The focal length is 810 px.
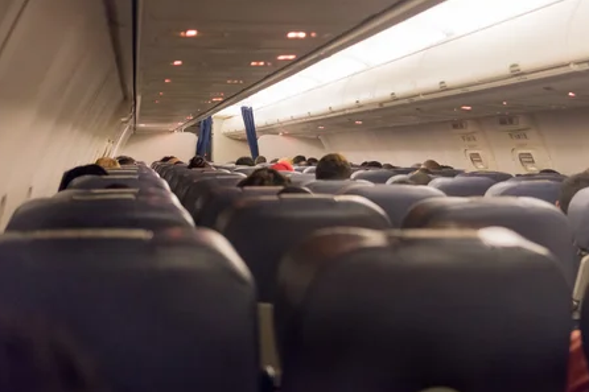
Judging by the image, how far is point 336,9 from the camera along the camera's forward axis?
7.22 m

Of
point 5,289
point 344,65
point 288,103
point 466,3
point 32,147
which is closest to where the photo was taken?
point 5,289

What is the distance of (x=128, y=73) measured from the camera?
13.5m

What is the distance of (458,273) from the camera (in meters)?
1.92

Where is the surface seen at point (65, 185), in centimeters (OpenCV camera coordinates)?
(-216, -10, 777)

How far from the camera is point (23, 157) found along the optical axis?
28.6 ft

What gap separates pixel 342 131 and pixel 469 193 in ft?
67.7

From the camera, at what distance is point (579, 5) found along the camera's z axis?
8593 mm

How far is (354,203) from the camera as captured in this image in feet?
11.3

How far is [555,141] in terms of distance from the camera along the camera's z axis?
15.7m

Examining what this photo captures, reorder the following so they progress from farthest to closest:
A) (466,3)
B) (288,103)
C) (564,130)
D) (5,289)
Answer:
(288,103) → (564,130) → (466,3) → (5,289)

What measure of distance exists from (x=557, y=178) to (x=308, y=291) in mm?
7798

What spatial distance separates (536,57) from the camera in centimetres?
924

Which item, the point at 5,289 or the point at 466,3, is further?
the point at 466,3

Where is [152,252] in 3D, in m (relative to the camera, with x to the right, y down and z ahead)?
(-0.32, 0.13, 1.83)

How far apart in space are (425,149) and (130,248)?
69.5 feet

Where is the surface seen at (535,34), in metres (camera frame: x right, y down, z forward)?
(2.81, -1.88, 9.41)

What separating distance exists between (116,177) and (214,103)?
1374 cm

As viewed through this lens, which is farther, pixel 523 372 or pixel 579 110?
pixel 579 110

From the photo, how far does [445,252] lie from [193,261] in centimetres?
60

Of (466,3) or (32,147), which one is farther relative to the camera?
(466,3)

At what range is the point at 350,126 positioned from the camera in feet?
78.3

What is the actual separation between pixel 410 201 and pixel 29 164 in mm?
5726
